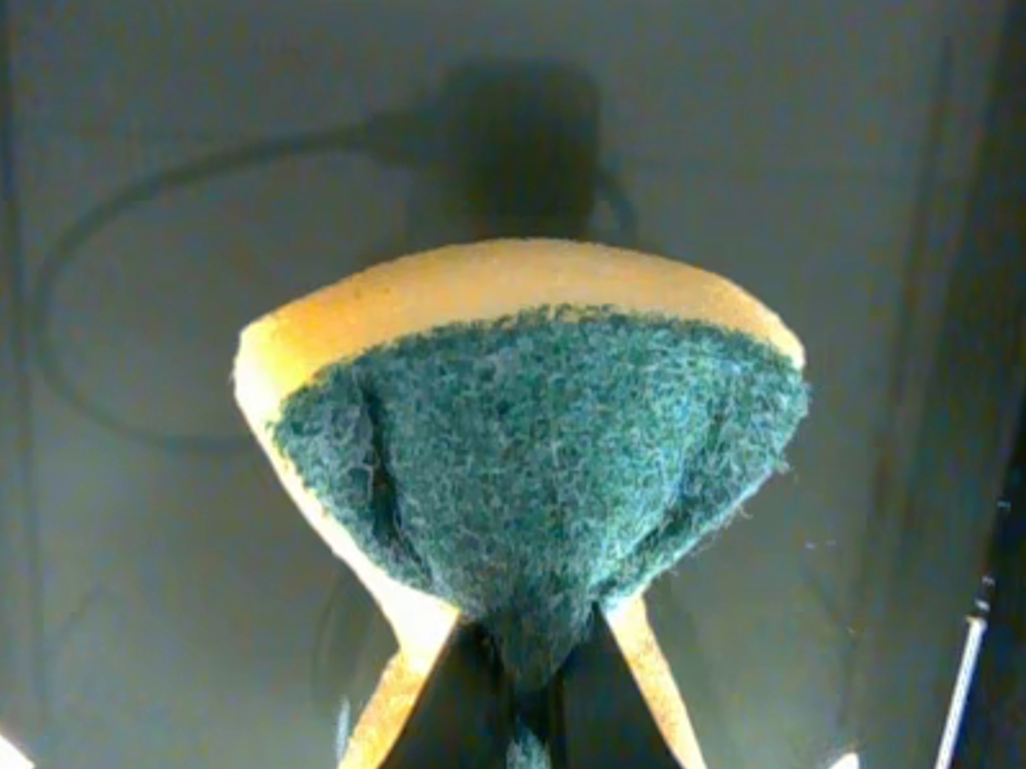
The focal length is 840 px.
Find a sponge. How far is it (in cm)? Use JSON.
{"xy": [523, 399], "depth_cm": 7.8}
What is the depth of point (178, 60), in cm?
11.1
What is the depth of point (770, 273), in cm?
12.1
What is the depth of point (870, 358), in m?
0.124
